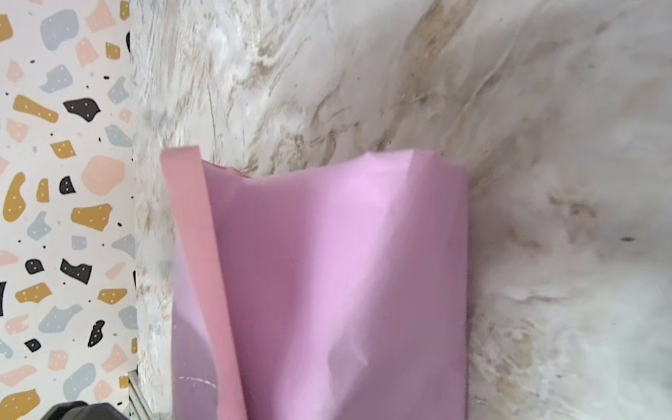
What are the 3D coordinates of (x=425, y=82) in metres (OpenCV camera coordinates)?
(0.039, -0.049, 0.184)

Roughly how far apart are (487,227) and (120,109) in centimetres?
71.8

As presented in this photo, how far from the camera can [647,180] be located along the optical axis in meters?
0.110

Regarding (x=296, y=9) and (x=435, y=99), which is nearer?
(x=435, y=99)

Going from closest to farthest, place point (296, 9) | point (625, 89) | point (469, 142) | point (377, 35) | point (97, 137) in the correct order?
point (625, 89), point (469, 142), point (377, 35), point (296, 9), point (97, 137)

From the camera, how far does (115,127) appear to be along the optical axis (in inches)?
28.98

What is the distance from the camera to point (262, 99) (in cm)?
31.6

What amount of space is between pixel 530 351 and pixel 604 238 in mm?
44

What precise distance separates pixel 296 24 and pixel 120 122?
0.557 metres

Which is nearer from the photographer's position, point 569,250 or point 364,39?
point 569,250

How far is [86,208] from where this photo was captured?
2.364 feet

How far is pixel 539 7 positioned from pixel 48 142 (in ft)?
2.402

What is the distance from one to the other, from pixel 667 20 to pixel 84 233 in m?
0.779

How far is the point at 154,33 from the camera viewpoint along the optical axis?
0.559m

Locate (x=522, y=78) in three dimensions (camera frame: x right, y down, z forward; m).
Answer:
(0.064, -0.041, 0.145)

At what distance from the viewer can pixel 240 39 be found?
1.142 ft

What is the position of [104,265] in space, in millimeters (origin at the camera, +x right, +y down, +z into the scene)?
(-370, 90, 735)

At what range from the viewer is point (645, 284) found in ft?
0.354

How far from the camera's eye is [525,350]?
0.448 ft

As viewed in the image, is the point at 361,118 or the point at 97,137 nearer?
the point at 361,118

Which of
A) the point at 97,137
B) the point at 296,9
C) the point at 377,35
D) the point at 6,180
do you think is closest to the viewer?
the point at 377,35

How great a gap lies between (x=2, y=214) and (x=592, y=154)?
2.532 feet

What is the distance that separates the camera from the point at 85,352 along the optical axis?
727mm
